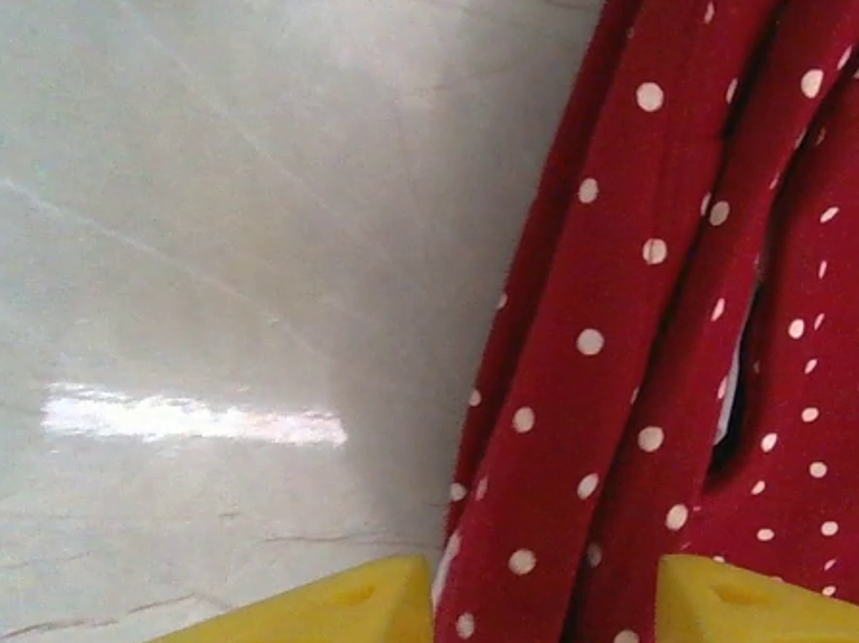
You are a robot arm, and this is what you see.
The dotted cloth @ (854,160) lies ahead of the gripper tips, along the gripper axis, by 5.6cm.
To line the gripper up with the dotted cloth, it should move 5.2cm right and 3.9cm up.
